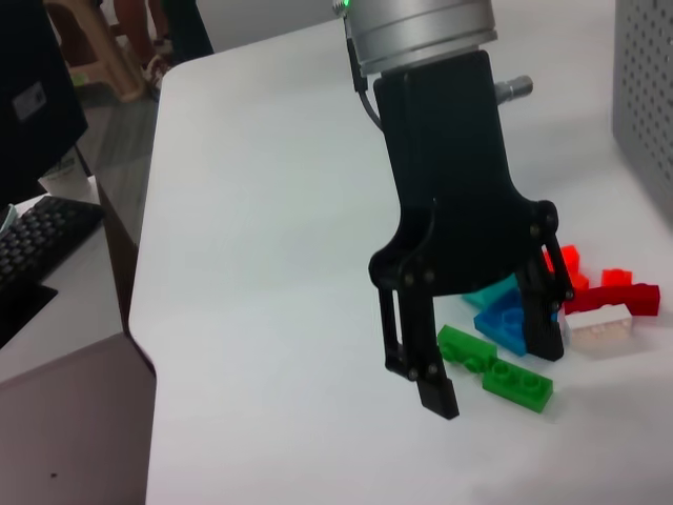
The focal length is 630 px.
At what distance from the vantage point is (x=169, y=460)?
349 mm

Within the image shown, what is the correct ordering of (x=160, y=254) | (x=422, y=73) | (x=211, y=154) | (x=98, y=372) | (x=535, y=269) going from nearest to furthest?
(x=422, y=73)
(x=535, y=269)
(x=160, y=254)
(x=211, y=154)
(x=98, y=372)

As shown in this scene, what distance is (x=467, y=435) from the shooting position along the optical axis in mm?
320

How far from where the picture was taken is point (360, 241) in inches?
17.31

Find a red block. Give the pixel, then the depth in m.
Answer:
[594,296], 0.348 m

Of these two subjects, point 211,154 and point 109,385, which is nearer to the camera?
point 211,154

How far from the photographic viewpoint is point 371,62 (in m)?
0.237

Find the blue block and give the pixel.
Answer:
(515, 327)

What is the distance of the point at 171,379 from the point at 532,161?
0.288 meters

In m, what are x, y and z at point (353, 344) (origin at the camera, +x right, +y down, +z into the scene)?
(0.006, 0.053, 0.377)

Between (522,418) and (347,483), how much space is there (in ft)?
0.304

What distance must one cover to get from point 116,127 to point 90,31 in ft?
1.091

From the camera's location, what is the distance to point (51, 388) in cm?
74.2

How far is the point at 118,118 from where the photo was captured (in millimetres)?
2341

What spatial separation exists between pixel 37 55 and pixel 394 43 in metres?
0.693

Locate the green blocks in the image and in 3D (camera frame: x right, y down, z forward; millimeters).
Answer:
(494, 368), at (78, 58, 329)

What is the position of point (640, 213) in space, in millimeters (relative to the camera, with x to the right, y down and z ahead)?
(185, -26, 400)

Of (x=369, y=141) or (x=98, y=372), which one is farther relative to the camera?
(x=98, y=372)

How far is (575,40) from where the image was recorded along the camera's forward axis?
1.839 ft

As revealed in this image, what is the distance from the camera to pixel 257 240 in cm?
46.6
